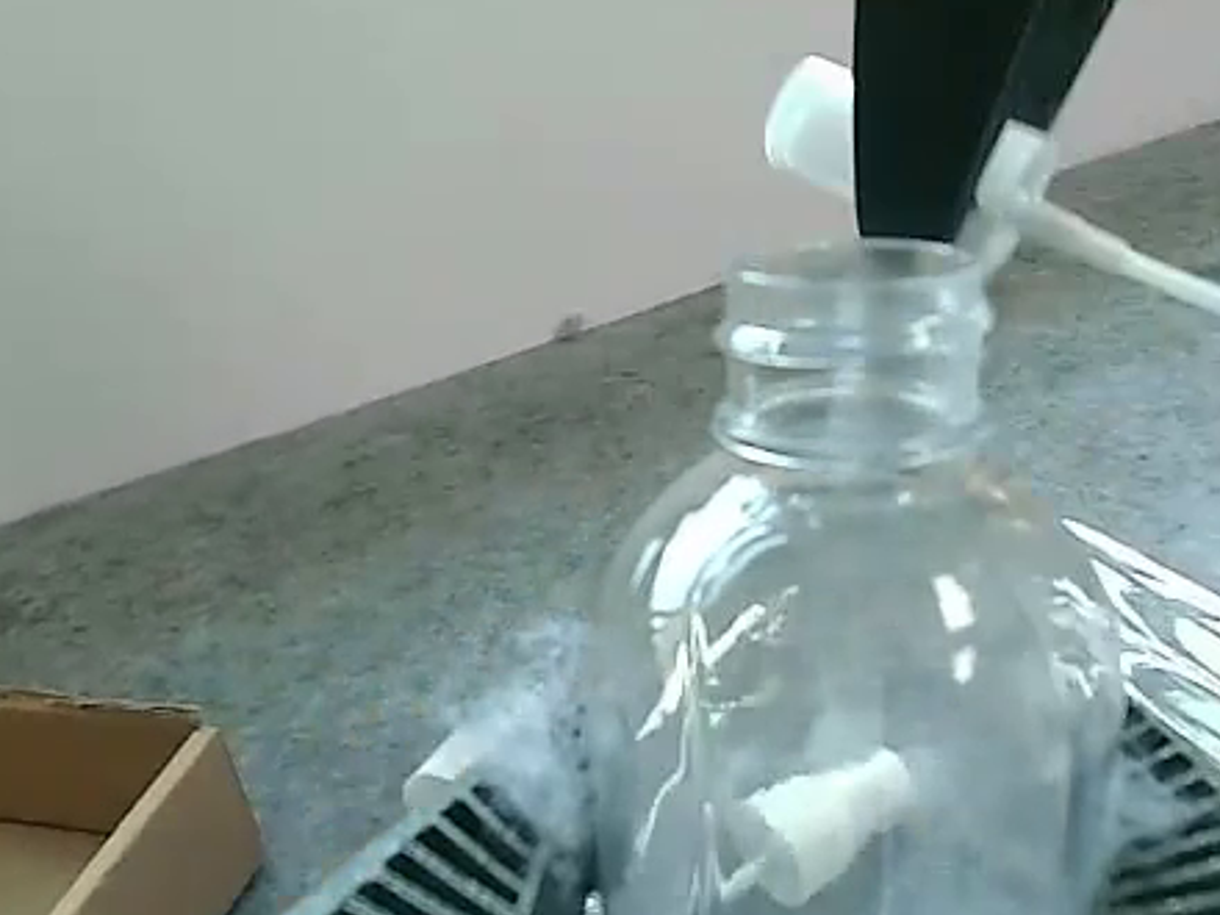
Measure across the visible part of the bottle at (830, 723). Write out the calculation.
Real size ≈ 4.5 cm
Opposite edges: (591, 723), (1118, 723)
Size in pixels = 1118 − 591 = 527 px
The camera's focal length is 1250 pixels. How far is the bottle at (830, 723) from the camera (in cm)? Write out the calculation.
Distance from the camera = focal length × real size ÷ size in pixels = 1250 × 4.5 ÷ 527 = 10.7 cm
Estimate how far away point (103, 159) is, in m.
0.401
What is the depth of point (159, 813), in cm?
24.8
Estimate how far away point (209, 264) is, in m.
0.430
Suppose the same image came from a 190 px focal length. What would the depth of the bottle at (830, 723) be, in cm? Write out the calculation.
Distance from the camera = focal length × real size ÷ size in pixels = 190 × 4.5 ÷ 527 = 1.6 cm
